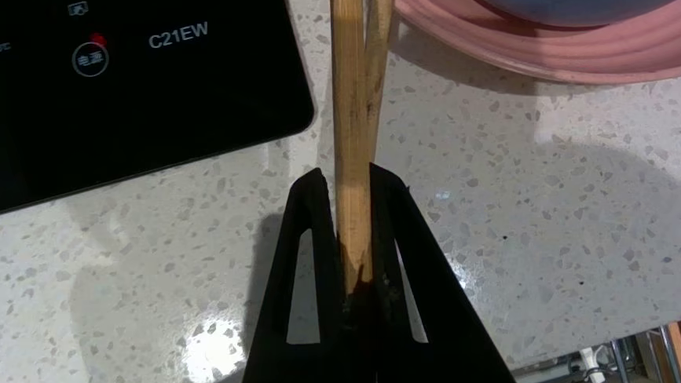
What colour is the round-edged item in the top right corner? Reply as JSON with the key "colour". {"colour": "pink"}
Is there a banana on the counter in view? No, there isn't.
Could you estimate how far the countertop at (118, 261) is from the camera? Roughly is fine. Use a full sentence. From the viewpoint of this photo, the countertop at (118, 261) is 177 millimeters away.
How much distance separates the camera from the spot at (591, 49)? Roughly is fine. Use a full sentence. In camera coordinates, the spot at (591, 49) has a depth of 175 millimeters.
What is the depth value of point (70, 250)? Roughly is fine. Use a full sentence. Measured from the camera, point (70, 250) is 176 millimeters away.
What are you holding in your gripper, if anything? The gripper is holding what look like wooden sticks, possibly chopsticks.
